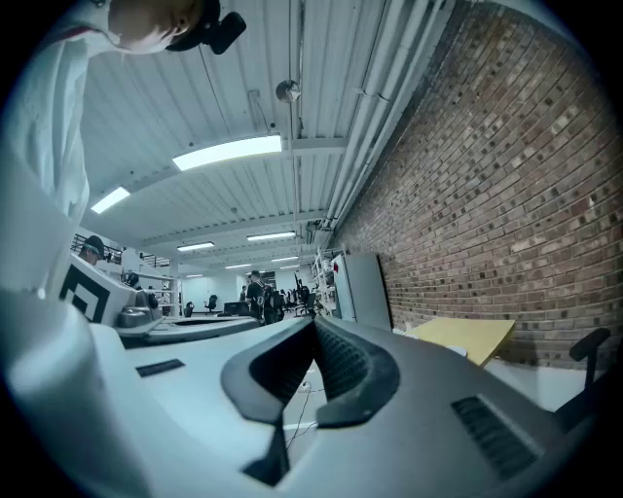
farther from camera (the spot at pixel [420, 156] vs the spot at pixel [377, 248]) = spot at pixel [377, 248]
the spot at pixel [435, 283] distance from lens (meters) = 1.1
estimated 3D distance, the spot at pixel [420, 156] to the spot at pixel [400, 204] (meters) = 0.6
